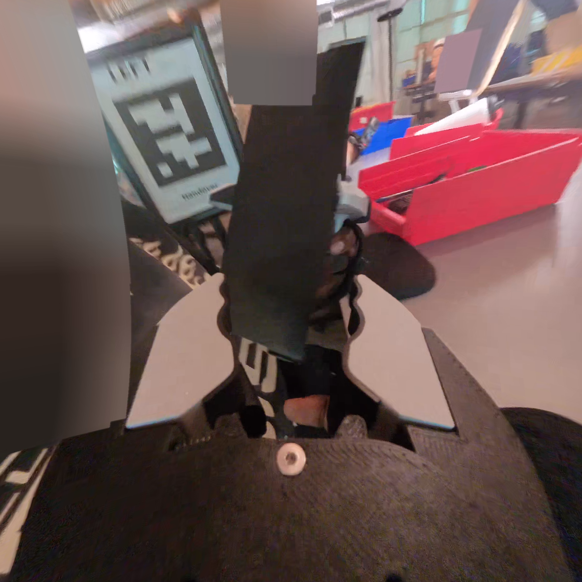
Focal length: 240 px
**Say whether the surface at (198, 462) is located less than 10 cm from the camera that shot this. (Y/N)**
Y

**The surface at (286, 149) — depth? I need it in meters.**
0.143 m

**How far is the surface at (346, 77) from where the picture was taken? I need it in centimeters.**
13.1 cm

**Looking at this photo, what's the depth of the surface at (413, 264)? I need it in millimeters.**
353 mm

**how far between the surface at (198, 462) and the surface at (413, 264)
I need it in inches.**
14.5 in

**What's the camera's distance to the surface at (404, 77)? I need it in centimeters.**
435.2 cm

